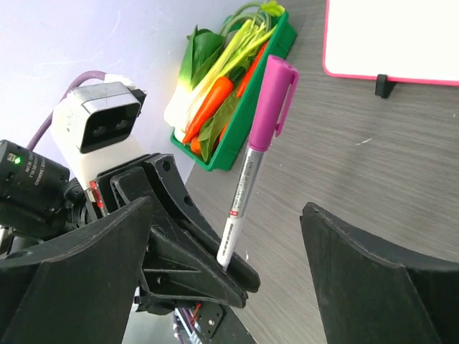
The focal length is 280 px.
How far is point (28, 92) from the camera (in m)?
0.58
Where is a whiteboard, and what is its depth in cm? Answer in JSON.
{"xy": [404, 39], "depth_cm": 36.3}
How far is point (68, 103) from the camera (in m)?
0.18
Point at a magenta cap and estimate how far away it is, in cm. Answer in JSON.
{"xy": [281, 77], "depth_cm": 11.6}
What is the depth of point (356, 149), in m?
0.43
